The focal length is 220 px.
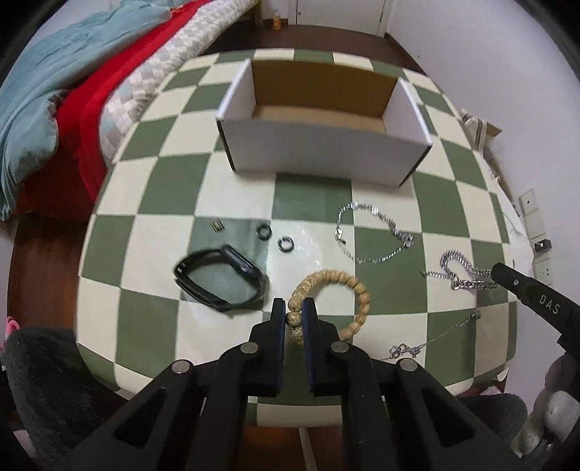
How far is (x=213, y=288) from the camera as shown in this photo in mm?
176

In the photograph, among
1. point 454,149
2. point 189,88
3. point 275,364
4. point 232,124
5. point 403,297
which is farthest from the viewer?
point 189,88

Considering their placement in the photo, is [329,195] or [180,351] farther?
[329,195]

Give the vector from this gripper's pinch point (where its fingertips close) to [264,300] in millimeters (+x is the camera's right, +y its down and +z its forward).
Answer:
(-22, 9, 44)

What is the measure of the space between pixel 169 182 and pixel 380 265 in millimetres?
229

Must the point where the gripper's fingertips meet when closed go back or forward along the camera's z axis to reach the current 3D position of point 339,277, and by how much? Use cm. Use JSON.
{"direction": "forward", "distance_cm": 4.6}

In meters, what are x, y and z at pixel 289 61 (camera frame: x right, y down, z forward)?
(-0.003, -0.203, 0.184)

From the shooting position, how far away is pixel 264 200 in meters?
0.202

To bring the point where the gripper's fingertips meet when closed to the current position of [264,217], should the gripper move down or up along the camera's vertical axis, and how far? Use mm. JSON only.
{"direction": "up", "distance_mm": 60}

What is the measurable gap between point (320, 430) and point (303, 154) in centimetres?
66.1

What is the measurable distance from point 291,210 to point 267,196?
28 millimetres

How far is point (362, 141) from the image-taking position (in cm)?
15.8

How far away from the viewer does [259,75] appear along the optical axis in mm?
202

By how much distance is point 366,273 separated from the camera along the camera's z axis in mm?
184

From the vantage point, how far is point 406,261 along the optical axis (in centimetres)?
18.8

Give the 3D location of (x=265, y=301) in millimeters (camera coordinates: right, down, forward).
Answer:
(-21, 45, 175)

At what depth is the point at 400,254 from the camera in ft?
0.622

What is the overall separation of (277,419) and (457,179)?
335mm

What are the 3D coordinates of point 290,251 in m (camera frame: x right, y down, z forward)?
(-0.001, 0.005, 0.187)

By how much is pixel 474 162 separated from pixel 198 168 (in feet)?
1.256

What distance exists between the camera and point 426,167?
0.735 feet

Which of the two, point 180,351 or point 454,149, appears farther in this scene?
point 454,149

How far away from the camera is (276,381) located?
0.066m

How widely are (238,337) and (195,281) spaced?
0.060 metres

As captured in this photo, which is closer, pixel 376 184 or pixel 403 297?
pixel 403 297

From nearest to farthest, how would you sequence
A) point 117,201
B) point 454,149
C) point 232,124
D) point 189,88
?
point 232,124, point 117,201, point 454,149, point 189,88

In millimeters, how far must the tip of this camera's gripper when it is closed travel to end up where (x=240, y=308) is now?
59
